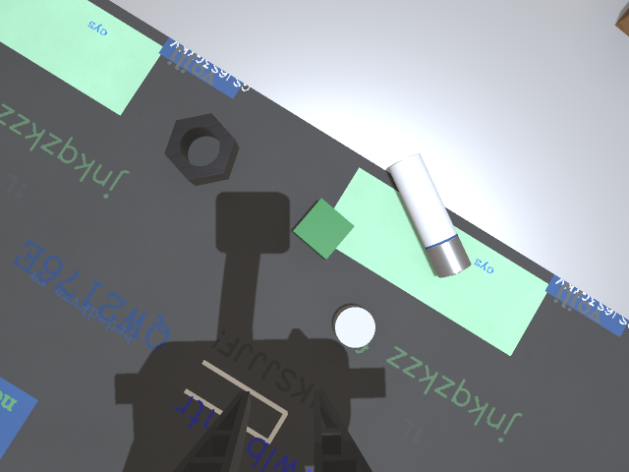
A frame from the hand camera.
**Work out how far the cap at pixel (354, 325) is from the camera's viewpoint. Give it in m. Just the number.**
0.240

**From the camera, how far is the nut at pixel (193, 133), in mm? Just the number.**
247

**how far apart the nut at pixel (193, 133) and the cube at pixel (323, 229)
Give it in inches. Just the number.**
3.4

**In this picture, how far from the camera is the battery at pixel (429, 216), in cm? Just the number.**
24.1

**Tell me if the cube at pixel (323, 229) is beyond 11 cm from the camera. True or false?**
true

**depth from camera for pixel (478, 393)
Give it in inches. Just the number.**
10.0

